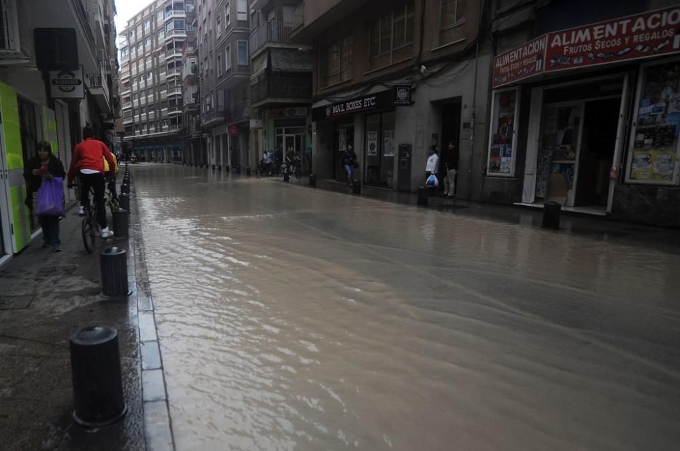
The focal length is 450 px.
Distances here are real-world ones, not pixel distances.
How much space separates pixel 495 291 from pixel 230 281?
3.05 metres

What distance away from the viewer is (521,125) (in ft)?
40.8

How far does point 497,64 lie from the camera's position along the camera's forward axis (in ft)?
41.2

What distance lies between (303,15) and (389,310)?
915 inches

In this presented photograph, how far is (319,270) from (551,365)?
313 cm

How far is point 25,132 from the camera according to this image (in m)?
7.63

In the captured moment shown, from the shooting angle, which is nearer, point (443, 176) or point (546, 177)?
point (546, 177)

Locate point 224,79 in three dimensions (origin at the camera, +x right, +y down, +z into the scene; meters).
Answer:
(-9.73, -12.32, 38.25)

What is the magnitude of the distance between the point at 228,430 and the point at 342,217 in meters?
8.10

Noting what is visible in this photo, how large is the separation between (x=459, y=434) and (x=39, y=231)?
8.25 m

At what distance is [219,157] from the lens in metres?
48.9

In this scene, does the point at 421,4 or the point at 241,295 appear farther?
the point at 421,4

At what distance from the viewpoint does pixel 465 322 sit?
13.6 ft

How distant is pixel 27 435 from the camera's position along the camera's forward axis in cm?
245

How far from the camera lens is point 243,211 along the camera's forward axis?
37.6ft

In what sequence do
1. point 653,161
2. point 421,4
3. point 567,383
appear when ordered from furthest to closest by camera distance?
1. point 421,4
2. point 653,161
3. point 567,383

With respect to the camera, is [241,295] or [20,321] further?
[241,295]

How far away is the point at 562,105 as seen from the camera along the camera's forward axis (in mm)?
11633

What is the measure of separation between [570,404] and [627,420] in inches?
11.9

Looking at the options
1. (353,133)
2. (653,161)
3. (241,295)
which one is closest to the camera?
(241,295)

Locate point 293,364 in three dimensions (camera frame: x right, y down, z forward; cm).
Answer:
(-34, 102, 333)

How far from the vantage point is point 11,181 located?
620cm

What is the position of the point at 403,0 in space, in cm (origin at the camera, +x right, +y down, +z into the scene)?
(243, -862, 1733)
